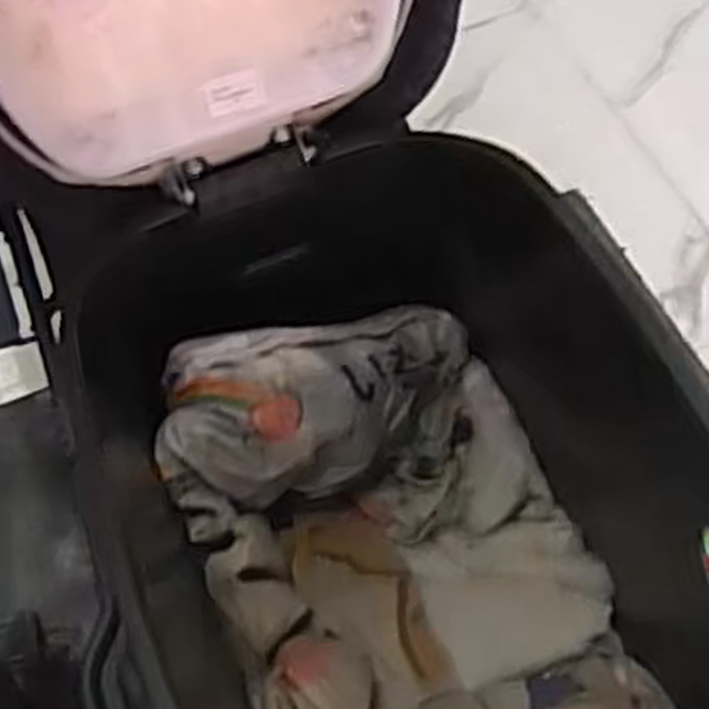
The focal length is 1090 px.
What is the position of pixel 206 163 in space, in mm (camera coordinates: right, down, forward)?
(-102, -131, 751)

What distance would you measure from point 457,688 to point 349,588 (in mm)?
104

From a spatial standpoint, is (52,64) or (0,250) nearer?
(52,64)

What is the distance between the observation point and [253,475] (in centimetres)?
72.7

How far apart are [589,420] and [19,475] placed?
3.360 ft

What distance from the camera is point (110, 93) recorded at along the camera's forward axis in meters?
0.698

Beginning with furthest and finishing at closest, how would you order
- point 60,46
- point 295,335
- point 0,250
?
1. point 0,250
2. point 295,335
3. point 60,46

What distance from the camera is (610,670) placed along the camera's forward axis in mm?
725

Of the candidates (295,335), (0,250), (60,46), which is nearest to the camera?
(60,46)

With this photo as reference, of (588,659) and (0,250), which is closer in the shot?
(588,659)

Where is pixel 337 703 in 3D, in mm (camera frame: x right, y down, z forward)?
(-11, 220, 682)

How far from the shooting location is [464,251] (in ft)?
2.658

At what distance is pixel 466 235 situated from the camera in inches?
31.31

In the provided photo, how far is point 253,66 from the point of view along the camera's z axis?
2.362ft

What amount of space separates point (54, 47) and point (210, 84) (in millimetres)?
101

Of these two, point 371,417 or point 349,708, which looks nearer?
point 349,708

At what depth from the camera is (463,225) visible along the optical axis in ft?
2.587

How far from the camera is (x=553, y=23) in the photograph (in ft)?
6.824

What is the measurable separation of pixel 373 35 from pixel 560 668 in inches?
17.21

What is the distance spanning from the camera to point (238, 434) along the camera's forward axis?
712 millimetres

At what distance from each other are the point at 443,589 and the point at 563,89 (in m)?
1.450

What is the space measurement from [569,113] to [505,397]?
50.84 inches

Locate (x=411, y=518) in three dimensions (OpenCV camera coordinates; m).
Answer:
(0.041, 0.118, 0.786)
